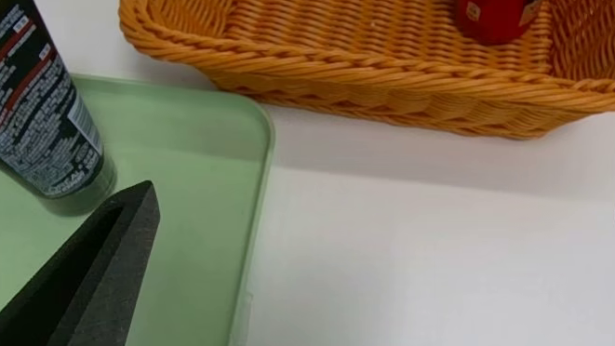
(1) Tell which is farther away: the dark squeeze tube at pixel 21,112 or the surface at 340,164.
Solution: surface at 340,164
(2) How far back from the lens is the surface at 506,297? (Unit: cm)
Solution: 34.0
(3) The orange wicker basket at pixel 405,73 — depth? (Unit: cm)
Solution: 31.0
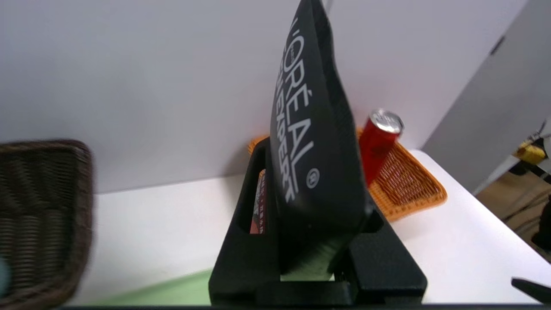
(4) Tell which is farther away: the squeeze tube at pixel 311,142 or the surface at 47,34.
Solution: surface at 47,34
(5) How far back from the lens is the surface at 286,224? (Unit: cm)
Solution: 7.4
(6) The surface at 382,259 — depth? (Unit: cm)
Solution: 7.6
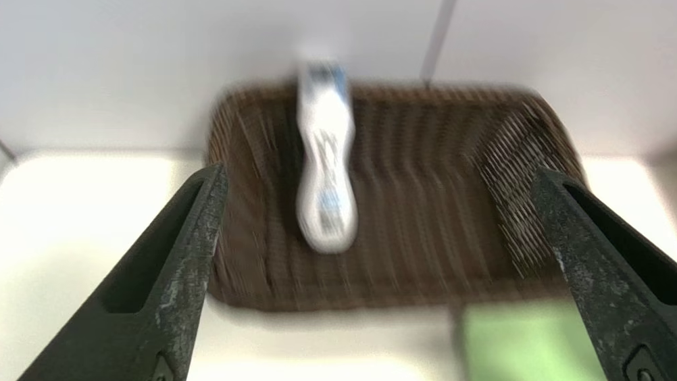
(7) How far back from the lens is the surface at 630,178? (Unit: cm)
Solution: 48.7
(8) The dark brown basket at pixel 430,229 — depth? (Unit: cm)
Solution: 42.6
